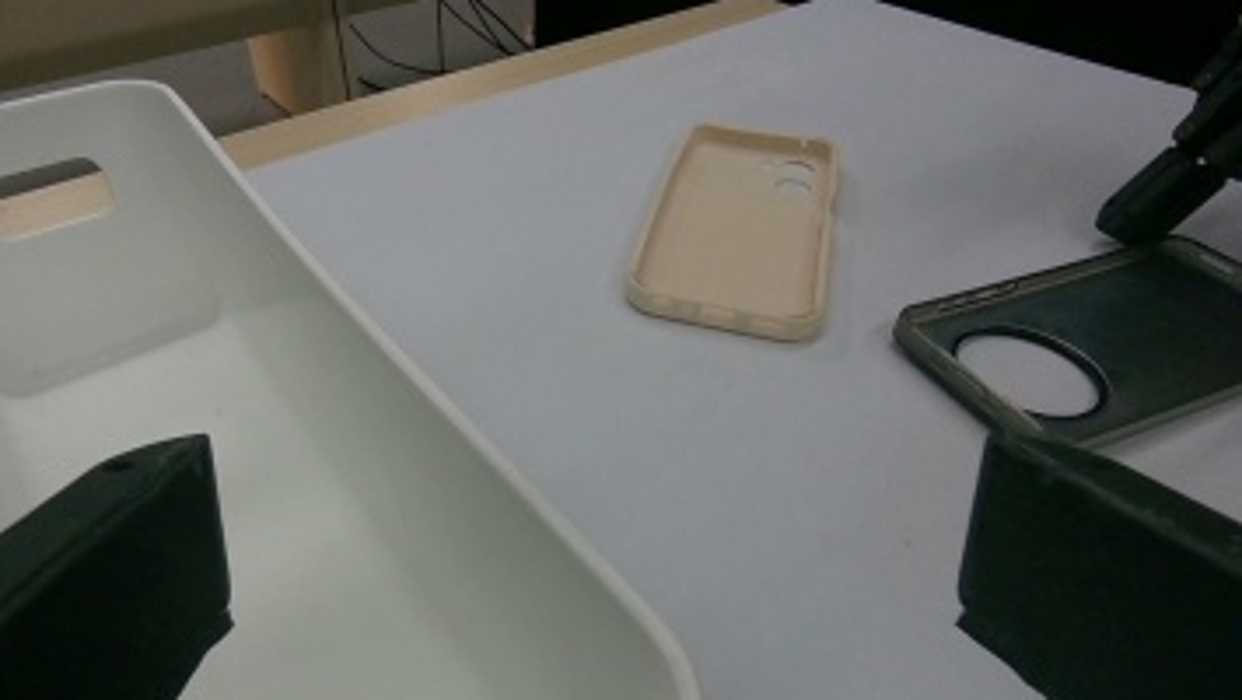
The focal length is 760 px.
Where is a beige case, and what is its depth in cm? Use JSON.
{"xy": [729, 267], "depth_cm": 34.0}
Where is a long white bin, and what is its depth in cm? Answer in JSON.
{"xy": [446, 677], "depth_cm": 20.1}
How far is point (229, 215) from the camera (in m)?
0.234
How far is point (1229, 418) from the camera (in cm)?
27.3
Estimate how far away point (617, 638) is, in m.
0.120
